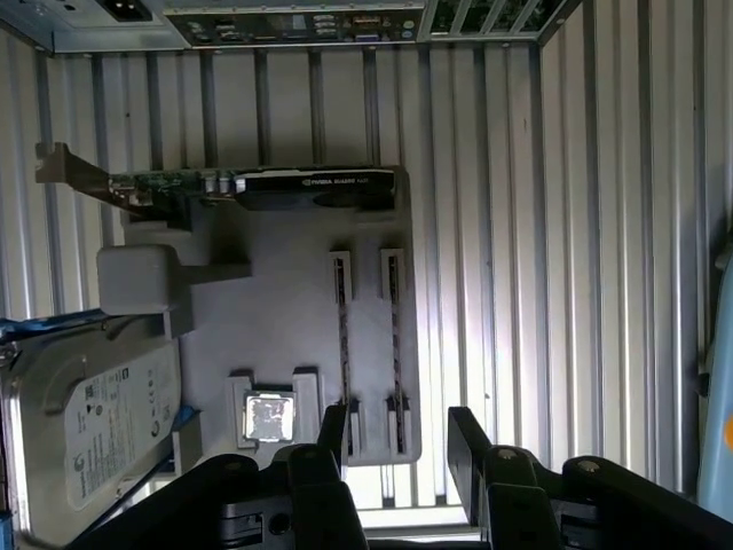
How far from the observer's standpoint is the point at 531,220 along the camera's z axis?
32.9cm

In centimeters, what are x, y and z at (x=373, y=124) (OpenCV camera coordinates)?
(0.5, -11.1, 32.2)

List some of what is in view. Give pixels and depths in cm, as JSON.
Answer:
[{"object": "grey holder", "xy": [285, 298], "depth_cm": 32.4}, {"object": "metal bracket", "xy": [76, 172], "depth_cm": 21.1}, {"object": "processor chip", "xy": [268, 415], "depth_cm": 31.8}]

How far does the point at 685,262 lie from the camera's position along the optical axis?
0.33m

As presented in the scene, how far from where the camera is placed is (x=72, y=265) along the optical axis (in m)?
0.33

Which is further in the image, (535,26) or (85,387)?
(535,26)

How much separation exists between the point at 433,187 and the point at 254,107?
0.14m

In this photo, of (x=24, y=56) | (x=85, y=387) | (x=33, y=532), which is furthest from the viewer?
(x=24, y=56)

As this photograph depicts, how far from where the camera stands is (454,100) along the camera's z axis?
12.70 inches

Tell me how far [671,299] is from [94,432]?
1.267 feet

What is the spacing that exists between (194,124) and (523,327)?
28.1 cm

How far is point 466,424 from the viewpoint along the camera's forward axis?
0.452 ft

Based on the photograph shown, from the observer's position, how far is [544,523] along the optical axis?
0.08 meters

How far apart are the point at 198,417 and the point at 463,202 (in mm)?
246

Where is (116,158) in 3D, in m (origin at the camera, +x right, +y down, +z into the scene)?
(-0.181, -0.087, 0.324)

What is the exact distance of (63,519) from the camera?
20.2 centimetres

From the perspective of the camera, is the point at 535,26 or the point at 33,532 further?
the point at 535,26

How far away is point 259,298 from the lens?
0.32 meters
